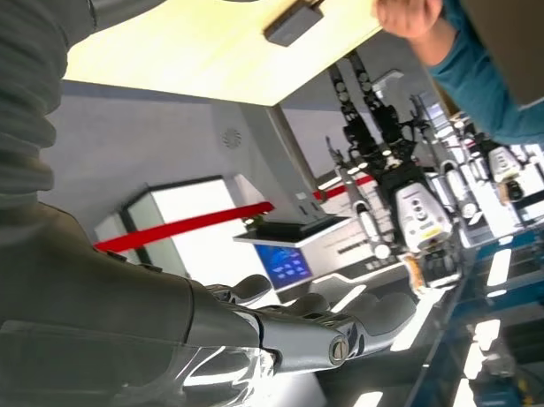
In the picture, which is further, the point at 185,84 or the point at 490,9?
the point at 185,84

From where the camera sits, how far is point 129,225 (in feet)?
12.59

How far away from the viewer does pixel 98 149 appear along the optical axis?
247.2 cm

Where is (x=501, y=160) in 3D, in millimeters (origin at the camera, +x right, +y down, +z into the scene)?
(2439, -464, 3820)

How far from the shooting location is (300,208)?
1.60m

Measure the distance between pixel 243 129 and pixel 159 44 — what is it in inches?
47.49

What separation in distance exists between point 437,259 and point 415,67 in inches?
85.73

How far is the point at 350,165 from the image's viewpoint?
95.39 inches

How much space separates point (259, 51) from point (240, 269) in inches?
134.06

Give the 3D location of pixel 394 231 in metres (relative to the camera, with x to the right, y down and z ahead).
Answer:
(0.759, 0.175, 2.299)

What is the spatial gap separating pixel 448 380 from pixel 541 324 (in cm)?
116.3

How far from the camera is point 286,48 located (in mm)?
566

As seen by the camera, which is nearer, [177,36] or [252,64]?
[177,36]

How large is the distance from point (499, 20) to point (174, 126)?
2.50 metres

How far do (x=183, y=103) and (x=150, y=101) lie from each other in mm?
233

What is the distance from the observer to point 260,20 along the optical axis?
0.48 meters

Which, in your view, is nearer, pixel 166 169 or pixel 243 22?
pixel 243 22

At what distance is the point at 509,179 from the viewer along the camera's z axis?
12.846ft

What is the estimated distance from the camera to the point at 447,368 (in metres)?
3.11

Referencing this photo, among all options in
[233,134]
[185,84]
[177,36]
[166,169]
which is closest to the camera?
[177,36]

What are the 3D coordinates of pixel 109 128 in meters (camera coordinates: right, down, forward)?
(-0.913, -0.426, 2.262)

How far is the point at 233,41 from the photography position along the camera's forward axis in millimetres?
496

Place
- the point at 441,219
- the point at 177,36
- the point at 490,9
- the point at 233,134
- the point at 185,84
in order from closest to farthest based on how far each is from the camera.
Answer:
the point at 490,9
the point at 177,36
the point at 185,84
the point at 233,134
the point at 441,219
